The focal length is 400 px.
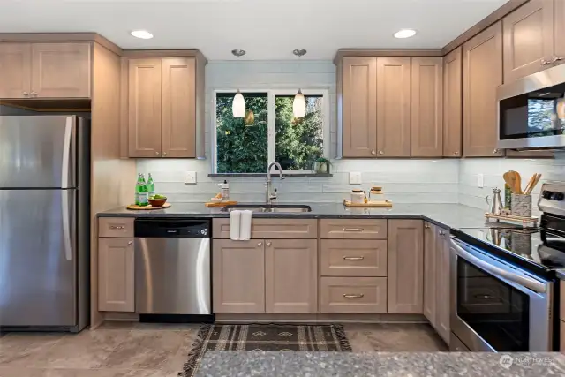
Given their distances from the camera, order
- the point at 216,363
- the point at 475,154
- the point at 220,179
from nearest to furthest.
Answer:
the point at 216,363 < the point at 475,154 < the point at 220,179

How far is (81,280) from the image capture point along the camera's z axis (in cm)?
297

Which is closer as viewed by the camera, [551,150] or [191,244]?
[551,150]

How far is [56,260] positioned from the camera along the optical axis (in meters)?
2.90

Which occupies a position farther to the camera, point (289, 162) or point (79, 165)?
point (289, 162)

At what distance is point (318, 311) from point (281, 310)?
287 millimetres

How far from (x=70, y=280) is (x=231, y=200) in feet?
4.73

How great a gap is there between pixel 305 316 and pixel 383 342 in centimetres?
63

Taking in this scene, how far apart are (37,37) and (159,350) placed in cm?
248

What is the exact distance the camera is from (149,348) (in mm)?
2727

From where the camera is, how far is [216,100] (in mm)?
3832

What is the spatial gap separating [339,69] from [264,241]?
166 centimetres

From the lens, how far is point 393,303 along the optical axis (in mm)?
3023

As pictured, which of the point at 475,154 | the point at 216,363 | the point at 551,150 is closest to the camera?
the point at 216,363

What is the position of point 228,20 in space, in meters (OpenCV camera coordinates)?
(-0.38, -1.17, 2.76)

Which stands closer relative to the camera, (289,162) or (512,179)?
(512,179)

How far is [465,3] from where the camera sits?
2471mm

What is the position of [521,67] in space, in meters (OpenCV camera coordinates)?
(1.39, -0.70, 2.30)

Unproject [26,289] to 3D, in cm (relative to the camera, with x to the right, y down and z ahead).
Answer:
(-189, 74, 291)

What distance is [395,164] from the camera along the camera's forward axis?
12.2ft

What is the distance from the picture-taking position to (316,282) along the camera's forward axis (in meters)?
3.04

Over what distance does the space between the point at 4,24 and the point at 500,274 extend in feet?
11.4

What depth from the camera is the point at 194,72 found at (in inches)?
135
